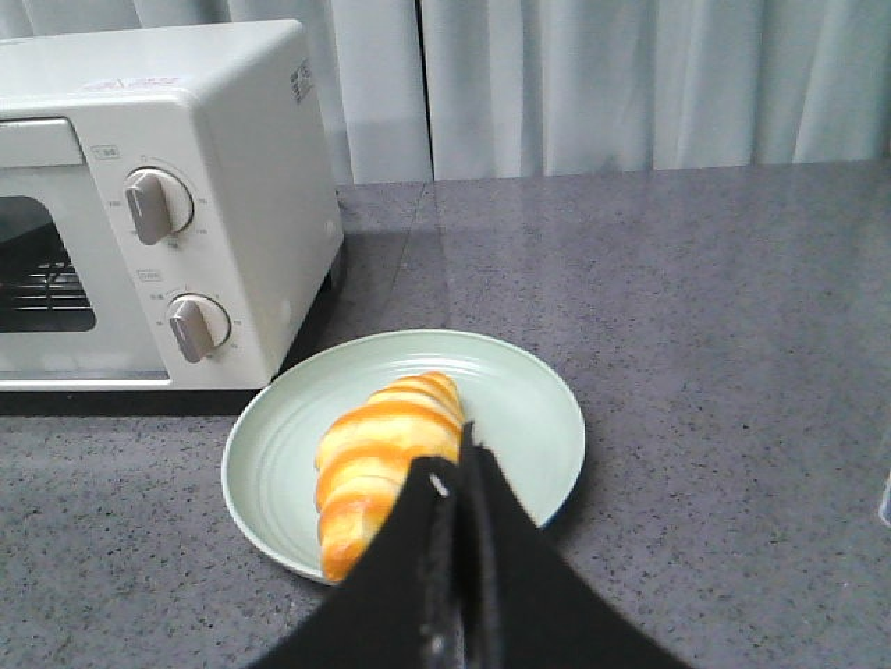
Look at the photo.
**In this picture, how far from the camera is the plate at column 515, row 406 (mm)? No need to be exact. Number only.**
412

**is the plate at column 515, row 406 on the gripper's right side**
Yes.

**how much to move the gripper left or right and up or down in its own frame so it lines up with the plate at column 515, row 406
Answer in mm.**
right 40; down 123

